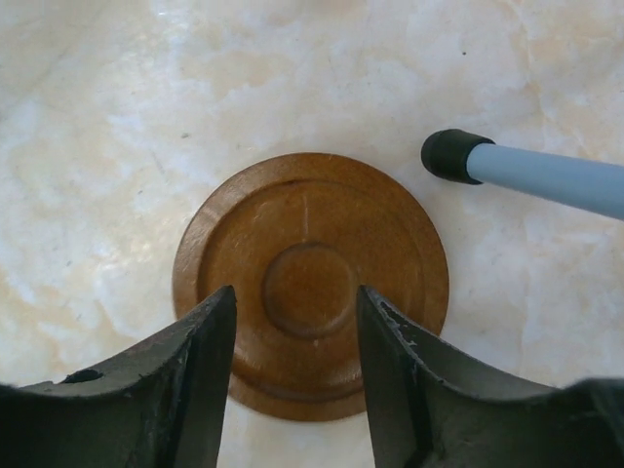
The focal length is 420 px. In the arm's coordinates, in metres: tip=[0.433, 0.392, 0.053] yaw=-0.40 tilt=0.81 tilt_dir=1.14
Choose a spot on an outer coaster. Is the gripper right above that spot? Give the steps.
Outer coaster: at (311, 228)
Where the gripper would land: (295, 284)
Offset right in the image ≈ 0.006 m
Offset up in the image ≈ 0.022 m
Image right, in the arm's axes = (cos(yaw), sin(yaw)) = (cos(-0.40), sin(-0.40)) = (0.921, -0.389)
Image up, in the arm's axes = (-sin(yaw), cos(yaw)) = (0.389, 0.921)
Move = offset right × image right + offset up × image up = 0.006 × (0.921, -0.389) + 0.022 × (0.389, 0.921) = (0.014, 0.018) m
Goal = tip + move = (0.433, 0.392) + (0.014, 0.018) = (0.447, 0.410) m
Distance to move = √(0.014² + 0.018²) = 0.023 m
Lined up (within 0.02 m)? 0.023 ≥ 0.02, so no
